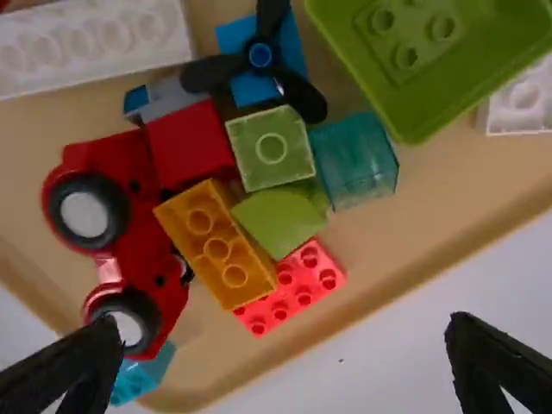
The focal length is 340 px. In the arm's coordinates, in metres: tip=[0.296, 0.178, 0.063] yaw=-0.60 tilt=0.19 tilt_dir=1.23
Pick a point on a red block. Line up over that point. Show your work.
Red block: pixel (309, 275)
Spot straight below the gripper: (291, 250)
Error right in the image ≈ 0.009 m
Error up in the image ≈ -0.024 m
Image right, in the arm's axes = (cos(yaw), sin(yaw)) = (cos(-0.60), sin(-0.60)) = (0.825, -0.565)
Image up, in the arm's axes = (-sin(yaw), cos(yaw)) = (0.565, 0.825)
Move = error right * image right + error up * image up = 0.009 * (0.825, -0.565) + (-0.024) * (0.565, 0.825) = (-0.006, -0.025) m
Goal = tip + move = (0.296, 0.178) + (-0.006, -0.025) = (0.290, 0.153) m
Distance to move = sqrt((-0.006)^2 + (-0.025)^2) = 0.026 m
Lined up before the move (within 0.02 m)? 0.026 >= 0.02, so no
